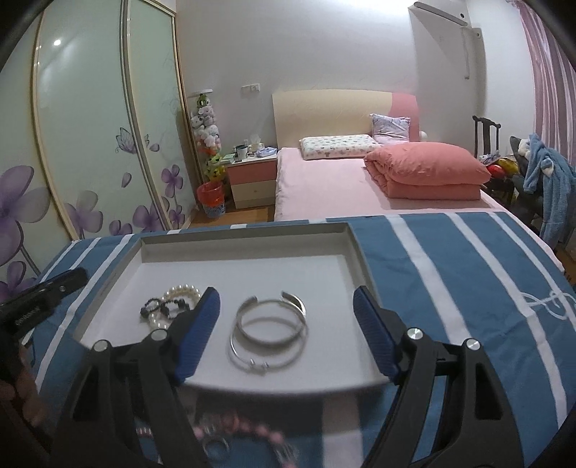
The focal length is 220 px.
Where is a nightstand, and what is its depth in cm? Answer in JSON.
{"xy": [251, 176], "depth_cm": 186.8}
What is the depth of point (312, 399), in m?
0.136
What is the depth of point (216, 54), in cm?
151.3
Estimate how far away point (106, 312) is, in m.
0.206
